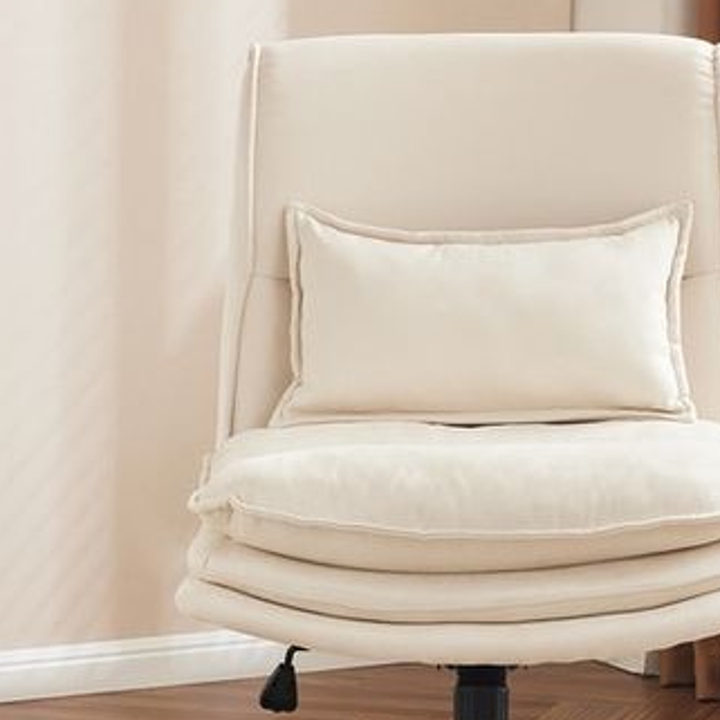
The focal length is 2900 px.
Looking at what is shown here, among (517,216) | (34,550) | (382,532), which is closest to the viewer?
(382,532)

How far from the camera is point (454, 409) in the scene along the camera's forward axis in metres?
3.18

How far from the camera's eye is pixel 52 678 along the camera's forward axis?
435cm

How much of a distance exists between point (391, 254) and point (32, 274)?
1188 mm

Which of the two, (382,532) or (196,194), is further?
(196,194)

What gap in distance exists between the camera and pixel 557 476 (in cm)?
282

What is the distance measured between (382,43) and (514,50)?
0.49 feet

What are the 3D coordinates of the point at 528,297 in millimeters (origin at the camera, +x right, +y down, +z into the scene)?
(184, -69, 3180)

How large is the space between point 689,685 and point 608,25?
105 cm

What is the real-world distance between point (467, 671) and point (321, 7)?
1.75m

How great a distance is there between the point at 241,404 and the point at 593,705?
1.25m

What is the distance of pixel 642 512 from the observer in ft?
9.25

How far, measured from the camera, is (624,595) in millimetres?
2837

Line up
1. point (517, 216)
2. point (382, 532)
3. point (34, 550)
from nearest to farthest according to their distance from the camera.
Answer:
point (382, 532), point (517, 216), point (34, 550)

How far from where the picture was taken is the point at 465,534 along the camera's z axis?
2781 mm

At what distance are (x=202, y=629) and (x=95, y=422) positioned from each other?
38 cm

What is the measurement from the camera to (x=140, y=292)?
4.36m

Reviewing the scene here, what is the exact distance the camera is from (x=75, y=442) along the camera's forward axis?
434 centimetres

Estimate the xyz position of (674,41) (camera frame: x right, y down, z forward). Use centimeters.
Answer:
(36, -36, 331)

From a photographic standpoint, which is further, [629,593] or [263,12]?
[263,12]

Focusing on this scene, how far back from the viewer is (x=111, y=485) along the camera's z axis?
14.4 ft

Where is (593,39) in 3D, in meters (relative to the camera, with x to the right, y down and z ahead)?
(0.27, -0.37, 3.30)

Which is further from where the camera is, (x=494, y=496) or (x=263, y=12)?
(x=263, y=12)
